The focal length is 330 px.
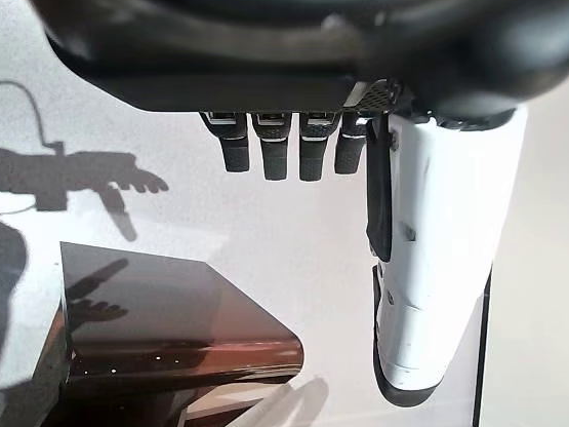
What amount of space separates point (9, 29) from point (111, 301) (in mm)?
499

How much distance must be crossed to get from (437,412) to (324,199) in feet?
3.798

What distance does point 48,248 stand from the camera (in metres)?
0.621

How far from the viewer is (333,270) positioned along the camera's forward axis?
1048 millimetres

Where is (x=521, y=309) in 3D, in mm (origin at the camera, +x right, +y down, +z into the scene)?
(1019, 413, 1427)

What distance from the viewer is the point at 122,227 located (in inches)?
27.14

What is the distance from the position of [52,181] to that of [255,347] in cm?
47.8

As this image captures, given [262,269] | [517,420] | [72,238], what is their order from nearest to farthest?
[72,238], [262,269], [517,420]

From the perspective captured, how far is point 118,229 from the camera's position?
686mm

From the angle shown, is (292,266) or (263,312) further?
(292,266)

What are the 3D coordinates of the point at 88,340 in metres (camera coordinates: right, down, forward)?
(-0.193, 0.125, 0.341)

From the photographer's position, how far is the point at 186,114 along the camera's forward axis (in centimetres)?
74.4

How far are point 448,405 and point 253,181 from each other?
143.2cm

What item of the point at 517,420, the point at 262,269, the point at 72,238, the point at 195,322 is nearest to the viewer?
the point at 195,322

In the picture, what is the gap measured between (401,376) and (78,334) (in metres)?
0.352

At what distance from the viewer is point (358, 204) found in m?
1.096

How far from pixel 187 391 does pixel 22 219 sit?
1.479ft

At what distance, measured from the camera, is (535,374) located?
1387mm

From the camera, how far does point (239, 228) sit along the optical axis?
845 millimetres

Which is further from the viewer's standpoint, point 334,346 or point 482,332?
point 482,332

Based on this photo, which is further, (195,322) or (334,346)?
(334,346)

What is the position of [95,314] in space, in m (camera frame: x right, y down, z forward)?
(-0.217, 0.116, 0.397)

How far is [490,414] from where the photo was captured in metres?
1.556
